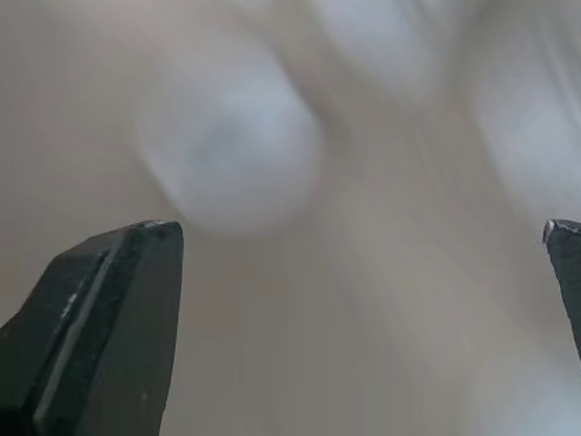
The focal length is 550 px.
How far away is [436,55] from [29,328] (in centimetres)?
19.1

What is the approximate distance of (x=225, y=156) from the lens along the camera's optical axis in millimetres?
229

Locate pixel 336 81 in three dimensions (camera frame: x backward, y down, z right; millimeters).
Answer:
(-225, -57, 19)

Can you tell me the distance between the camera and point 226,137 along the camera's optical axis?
233 mm

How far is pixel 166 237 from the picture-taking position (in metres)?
0.092

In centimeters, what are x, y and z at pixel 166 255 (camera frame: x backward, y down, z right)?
(-9.1, 0.6, -2.0)

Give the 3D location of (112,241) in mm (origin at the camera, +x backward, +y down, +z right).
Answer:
(-80, 3, -26)

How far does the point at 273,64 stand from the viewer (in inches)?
9.43

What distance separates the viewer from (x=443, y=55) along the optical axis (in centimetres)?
21.2

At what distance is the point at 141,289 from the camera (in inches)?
3.00

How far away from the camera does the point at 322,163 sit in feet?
0.694

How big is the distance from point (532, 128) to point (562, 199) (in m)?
0.029

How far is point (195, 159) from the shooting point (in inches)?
9.17

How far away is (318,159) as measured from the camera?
213mm
